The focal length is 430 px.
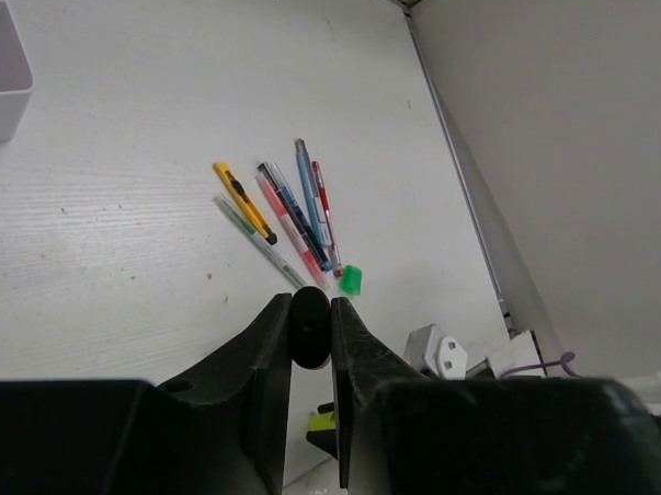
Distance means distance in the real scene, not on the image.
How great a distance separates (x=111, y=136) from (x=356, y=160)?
0.336m

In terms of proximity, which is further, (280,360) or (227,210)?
(227,210)

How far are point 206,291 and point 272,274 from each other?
3.14 inches

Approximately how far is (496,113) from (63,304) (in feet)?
2.713

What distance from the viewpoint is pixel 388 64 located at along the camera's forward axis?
0.774 meters

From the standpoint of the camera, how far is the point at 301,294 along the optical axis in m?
0.130

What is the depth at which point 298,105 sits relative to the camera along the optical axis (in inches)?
22.35

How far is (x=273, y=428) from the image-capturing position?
90 mm

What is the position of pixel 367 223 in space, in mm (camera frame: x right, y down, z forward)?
(51, -32, 595)

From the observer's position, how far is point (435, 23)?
93.4 centimetres

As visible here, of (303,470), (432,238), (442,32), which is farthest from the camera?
(442,32)

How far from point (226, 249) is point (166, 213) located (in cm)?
6.7

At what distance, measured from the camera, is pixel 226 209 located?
0.438 meters

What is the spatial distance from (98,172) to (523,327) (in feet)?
2.614

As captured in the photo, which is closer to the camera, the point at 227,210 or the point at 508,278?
the point at 227,210

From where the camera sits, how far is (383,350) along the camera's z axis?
9.4 centimetres

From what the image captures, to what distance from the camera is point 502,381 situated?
0.034 m

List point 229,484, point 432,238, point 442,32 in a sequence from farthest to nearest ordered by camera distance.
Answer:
point 442,32 → point 432,238 → point 229,484

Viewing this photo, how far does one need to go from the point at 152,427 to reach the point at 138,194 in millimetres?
380

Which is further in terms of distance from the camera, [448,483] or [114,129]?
[114,129]

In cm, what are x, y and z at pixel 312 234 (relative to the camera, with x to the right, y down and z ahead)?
(-2.1, -1.5, 50.3)

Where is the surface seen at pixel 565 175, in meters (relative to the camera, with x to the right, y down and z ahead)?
(0.434, -0.133, 0.793)

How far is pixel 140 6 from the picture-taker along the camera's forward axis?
0.441 meters
